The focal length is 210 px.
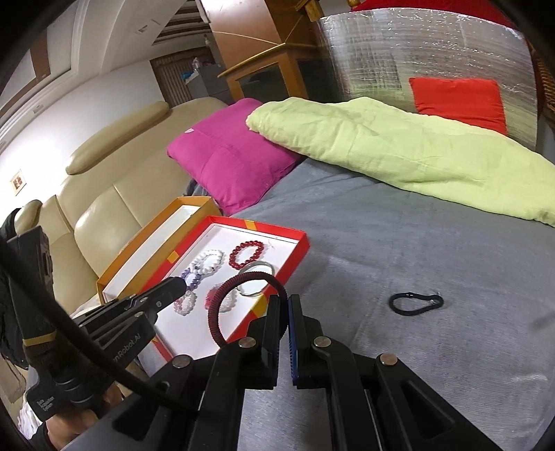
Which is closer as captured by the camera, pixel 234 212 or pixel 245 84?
pixel 234 212

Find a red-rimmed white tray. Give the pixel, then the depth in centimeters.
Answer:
(298, 248), 30.3 centimeters

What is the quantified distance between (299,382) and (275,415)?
16.7 cm

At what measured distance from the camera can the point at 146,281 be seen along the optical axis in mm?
371

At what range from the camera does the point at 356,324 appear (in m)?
0.220

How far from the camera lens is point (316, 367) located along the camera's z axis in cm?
6.6

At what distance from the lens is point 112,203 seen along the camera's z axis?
1.693 ft

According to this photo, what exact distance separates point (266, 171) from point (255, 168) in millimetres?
30

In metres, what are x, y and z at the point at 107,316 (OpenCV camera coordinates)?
(-0.158, 0.066, 0.137)

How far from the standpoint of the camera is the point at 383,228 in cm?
31.5

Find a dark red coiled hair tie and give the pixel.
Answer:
(217, 312)

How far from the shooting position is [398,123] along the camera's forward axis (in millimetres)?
396

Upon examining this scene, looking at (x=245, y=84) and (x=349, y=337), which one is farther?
(x=245, y=84)

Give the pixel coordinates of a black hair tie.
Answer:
(415, 305)

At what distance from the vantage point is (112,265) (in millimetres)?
446

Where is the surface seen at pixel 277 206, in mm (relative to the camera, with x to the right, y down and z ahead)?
(-9, -81, 449)

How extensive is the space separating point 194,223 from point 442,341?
0.490m

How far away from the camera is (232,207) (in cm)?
48.7

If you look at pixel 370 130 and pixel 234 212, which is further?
pixel 234 212

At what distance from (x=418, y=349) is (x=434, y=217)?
0.230 metres
